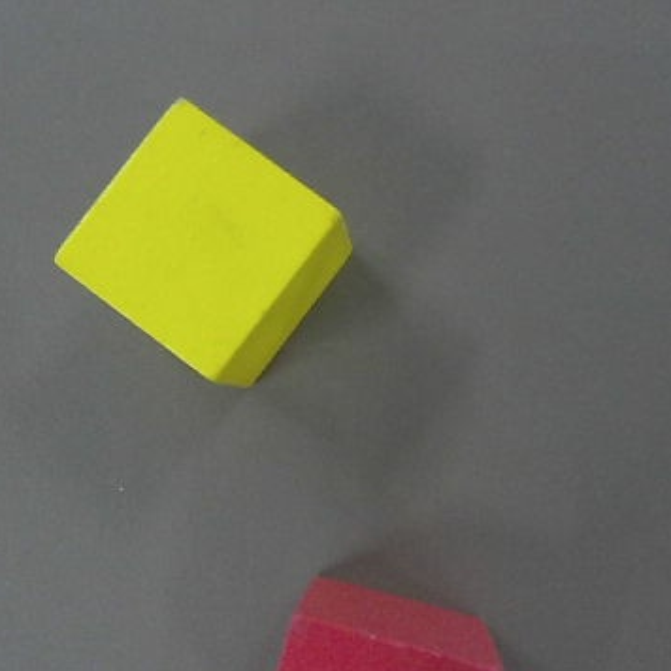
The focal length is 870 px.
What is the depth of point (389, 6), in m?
0.262
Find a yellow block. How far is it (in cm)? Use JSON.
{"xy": [208, 245], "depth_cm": 21.0}
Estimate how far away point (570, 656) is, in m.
0.247
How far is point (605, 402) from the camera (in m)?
0.251
